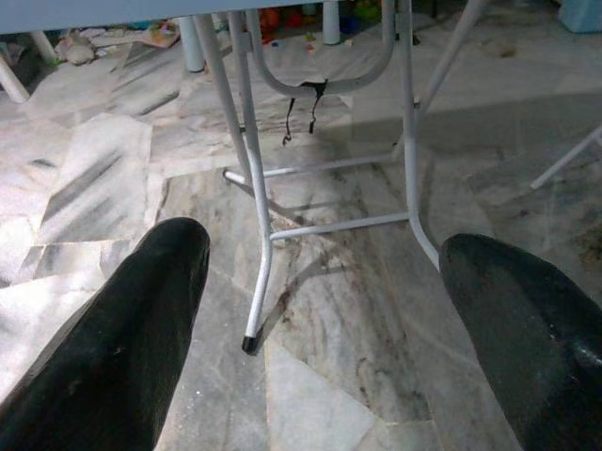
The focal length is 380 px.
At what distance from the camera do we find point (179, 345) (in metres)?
0.082

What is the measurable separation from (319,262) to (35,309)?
69.1 cm

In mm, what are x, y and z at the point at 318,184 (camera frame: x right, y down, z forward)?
(40, -115, 1130)

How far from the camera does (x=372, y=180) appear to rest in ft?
3.698

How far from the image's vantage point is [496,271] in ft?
0.255

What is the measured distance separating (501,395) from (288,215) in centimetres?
98.3

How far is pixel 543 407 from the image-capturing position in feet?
0.215

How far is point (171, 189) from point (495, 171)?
96.5 cm

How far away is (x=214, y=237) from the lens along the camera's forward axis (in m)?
1.029

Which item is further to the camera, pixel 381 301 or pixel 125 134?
pixel 125 134

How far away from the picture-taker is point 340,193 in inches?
43.27

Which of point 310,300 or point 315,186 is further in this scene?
point 315,186

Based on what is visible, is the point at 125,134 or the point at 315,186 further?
the point at 125,134

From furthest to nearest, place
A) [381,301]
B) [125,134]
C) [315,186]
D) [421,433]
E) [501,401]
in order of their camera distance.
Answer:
[125,134], [315,186], [381,301], [421,433], [501,401]

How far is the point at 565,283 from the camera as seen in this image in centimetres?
7.0

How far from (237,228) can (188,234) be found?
966mm

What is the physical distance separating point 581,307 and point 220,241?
99.4 centimetres

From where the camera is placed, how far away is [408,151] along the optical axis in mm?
795

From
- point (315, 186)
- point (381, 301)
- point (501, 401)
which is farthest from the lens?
point (315, 186)

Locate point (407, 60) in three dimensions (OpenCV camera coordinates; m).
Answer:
(0.197, -0.312, 0.733)

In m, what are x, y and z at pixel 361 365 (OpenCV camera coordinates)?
(0.115, 0.288, 0.776)

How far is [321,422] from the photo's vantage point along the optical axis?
71.1cm

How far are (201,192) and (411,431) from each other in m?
0.830
